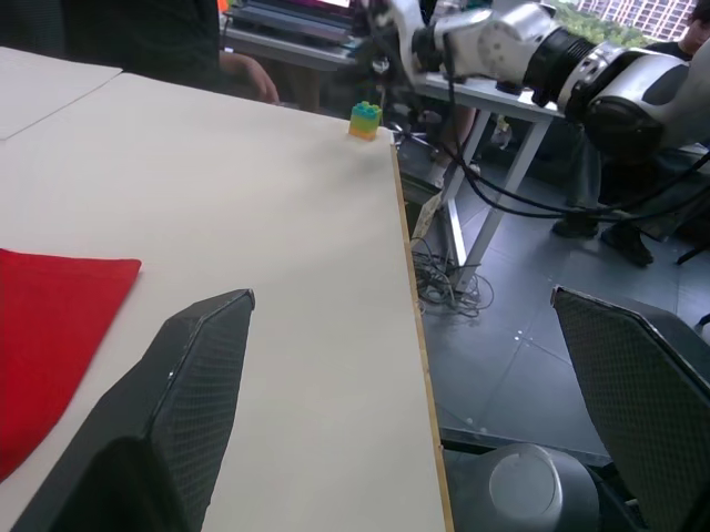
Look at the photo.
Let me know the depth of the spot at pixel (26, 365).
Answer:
about 22.0 cm
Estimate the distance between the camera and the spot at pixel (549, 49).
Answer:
about 36.3 cm
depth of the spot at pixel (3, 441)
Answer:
about 18.8 cm
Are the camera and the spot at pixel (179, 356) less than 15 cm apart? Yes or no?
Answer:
yes
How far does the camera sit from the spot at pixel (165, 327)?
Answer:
about 7.6 cm
